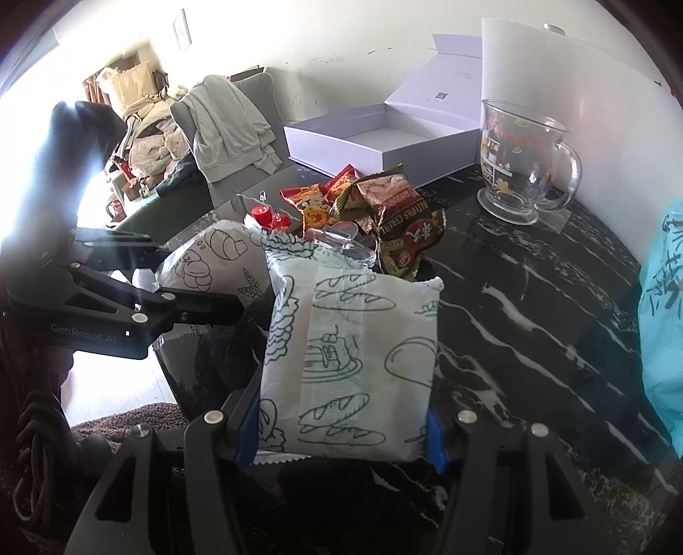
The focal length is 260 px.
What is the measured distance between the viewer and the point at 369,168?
0.821 feet

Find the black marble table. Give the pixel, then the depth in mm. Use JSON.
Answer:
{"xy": [533, 320], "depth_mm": 156}

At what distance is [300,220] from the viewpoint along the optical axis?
26.5cm

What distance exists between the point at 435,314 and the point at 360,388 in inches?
1.62

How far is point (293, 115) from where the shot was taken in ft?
3.136

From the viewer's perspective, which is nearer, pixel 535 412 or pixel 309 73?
pixel 535 412

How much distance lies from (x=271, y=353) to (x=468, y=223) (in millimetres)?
227

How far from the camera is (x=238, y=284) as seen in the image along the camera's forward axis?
0.474 ft

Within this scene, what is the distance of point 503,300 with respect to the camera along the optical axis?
172 mm

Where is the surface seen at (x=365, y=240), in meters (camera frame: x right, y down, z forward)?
(0.023, -0.049, 0.231)

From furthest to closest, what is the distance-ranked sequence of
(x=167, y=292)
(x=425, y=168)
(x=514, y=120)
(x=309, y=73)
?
(x=309, y=73), (x=425, y=168), (x=514, y=120), (x=167, y=292)

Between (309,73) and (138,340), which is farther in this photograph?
(309,73)

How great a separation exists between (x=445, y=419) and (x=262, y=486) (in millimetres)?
112

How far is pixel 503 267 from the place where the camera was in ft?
0.629

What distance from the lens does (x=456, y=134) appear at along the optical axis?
259mm

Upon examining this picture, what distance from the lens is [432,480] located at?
0.108 m

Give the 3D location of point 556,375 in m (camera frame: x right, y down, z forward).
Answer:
(0.148, 0.054, 0.127)

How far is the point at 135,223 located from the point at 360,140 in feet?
2.830
